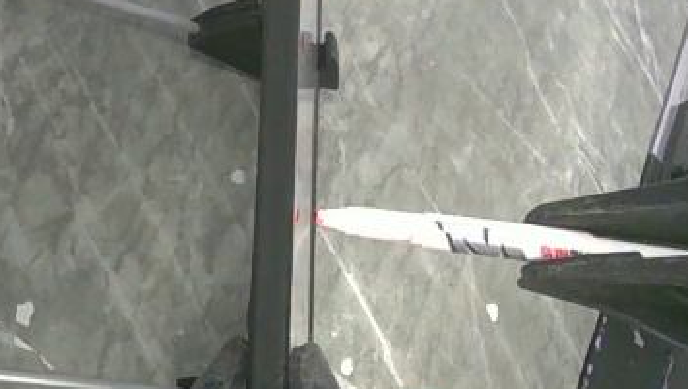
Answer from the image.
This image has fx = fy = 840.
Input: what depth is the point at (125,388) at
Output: 11.4 inches
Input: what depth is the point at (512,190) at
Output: 18.8 inches
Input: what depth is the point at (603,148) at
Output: 21.9 inches
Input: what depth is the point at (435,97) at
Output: 18.0 inches
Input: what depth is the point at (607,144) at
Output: 22.1 inches
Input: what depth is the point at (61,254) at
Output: 11.5 inches
